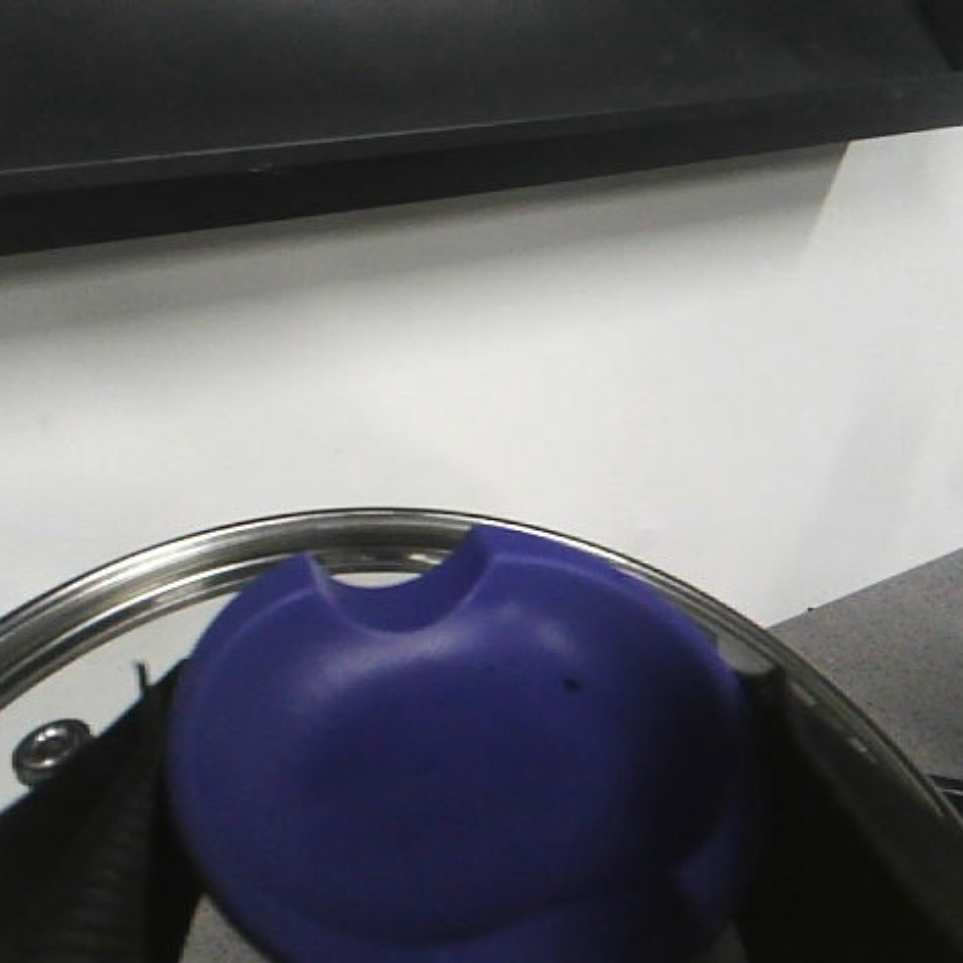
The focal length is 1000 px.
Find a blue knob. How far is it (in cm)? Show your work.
Location: (470, 770)
Opposite edges: (170, 753), (749, 753)
Apparent size = 749 - 170 = 579 px
Real size ≈ 5.4 cm
Depth = focal length · real size / apparent size = 1000 · 5.4 / 579 = 9.3 cm
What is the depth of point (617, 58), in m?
0.326
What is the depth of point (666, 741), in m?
0.099
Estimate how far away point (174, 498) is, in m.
0.368
